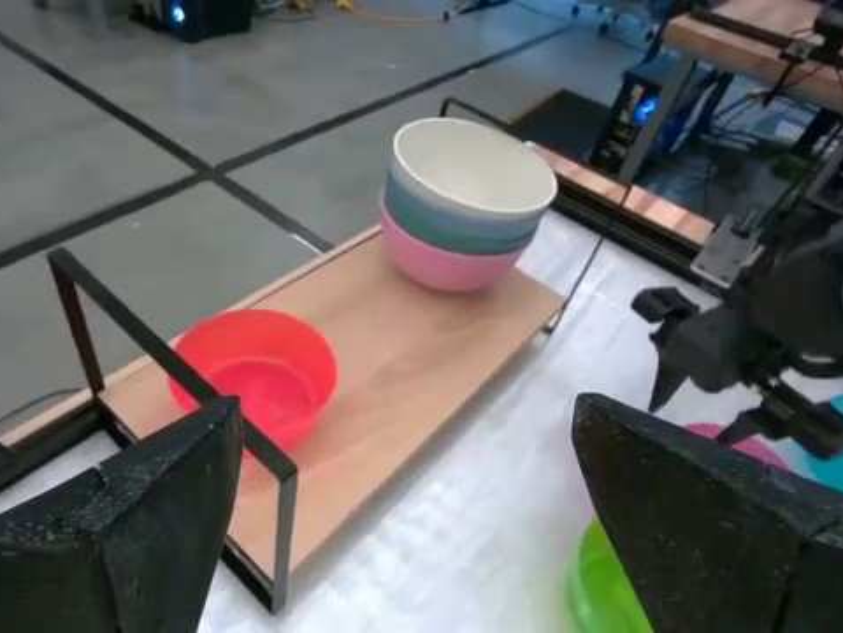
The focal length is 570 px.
Expressed in the hand's own frame, the displacement to the green bowl at <601, 588> is 16cm to the right, 27cm down and 22cm forward.
The pink bowl at <448, 271> has a depth from the camera of 51cm.
To be in line with the pink bowl at <448, 271>, the fingertips should slide 7cm to the right.
